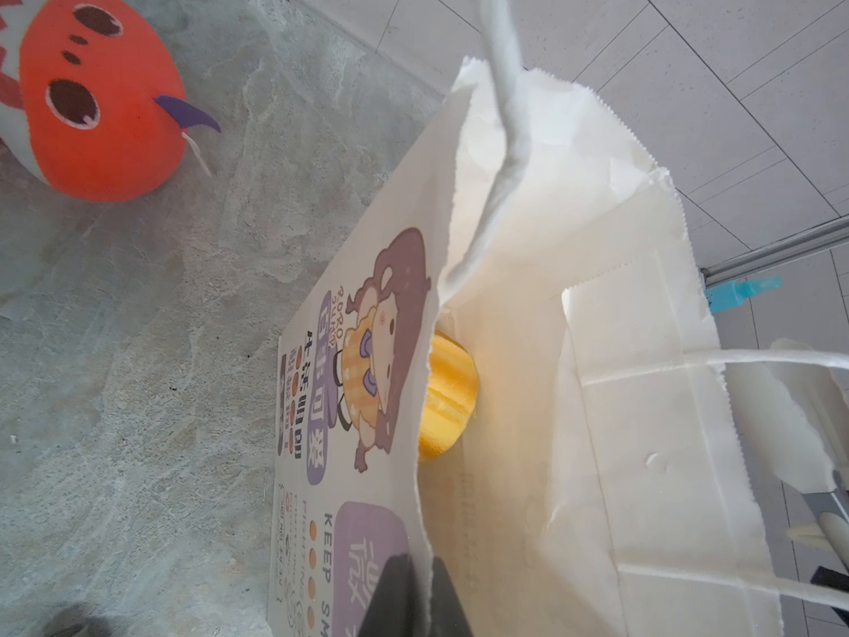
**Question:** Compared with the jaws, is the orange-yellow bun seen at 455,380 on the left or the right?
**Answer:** right

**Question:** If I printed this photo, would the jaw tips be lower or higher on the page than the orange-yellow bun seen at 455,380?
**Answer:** lower

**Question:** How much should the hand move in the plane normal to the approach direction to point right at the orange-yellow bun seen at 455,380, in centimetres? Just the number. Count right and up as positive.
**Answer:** 3.1, -4.7

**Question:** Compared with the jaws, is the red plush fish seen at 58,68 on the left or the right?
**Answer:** left

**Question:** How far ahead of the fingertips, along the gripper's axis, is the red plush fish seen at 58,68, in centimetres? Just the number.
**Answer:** 19.6

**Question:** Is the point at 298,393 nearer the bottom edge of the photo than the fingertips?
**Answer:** no

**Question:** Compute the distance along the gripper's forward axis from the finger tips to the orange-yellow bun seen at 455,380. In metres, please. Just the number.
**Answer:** 0.166

